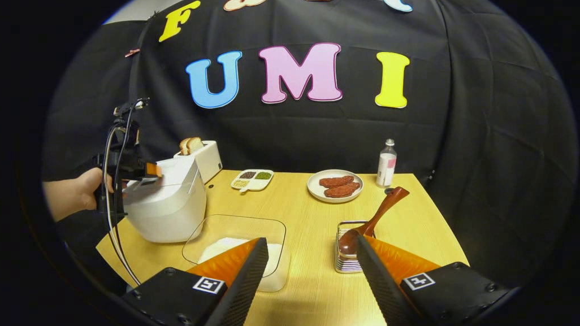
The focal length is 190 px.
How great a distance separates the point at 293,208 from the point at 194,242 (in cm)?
31.6

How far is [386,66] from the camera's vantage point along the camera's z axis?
611mm

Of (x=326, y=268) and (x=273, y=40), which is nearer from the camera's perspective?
(x=326, y=268)

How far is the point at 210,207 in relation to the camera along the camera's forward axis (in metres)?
0.573

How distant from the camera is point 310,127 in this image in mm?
786

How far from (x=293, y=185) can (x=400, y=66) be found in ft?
2.517

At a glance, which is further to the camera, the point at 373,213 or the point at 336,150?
the point at 336,150

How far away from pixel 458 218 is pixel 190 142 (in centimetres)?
131.8

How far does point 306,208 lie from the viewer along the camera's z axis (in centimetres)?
53.5

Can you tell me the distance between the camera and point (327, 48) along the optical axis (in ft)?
2.035

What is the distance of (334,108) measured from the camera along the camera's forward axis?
735mm

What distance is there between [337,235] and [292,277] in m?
0.141

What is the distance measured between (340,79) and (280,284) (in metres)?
0.815

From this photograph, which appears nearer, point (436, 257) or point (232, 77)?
point (436, 257)

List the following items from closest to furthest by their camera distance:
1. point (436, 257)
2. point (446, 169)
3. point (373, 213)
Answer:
point (436, 257), point (373, 213), point (446, 169)

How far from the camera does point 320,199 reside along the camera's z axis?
1.839ft

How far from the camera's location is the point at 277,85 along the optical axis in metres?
0.725

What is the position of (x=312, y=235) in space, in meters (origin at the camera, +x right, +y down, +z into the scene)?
(0.054, 0.209, 0.423)

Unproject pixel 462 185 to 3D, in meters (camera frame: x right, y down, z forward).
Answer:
(0.819, 0.131, 0.562)

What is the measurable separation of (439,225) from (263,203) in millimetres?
554

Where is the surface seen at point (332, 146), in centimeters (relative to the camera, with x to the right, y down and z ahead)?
(19.4, -8.8, 80.6)

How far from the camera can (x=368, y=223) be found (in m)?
0.300

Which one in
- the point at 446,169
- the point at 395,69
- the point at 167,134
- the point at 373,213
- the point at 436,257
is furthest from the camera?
the point at 167,134
